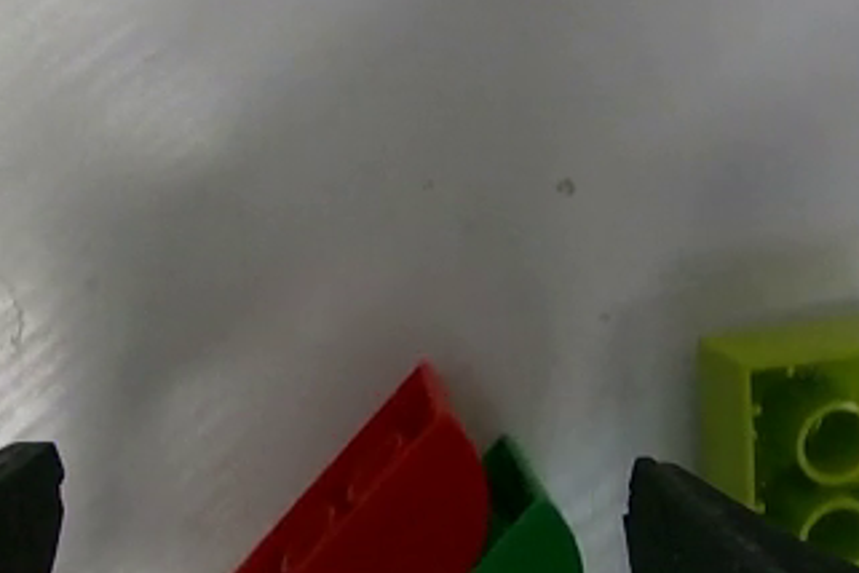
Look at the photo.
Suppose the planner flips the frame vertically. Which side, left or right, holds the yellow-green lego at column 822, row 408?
right

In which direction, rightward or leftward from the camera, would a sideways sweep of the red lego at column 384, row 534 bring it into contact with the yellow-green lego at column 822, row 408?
rightward

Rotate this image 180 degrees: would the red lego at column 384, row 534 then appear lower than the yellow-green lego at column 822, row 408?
no

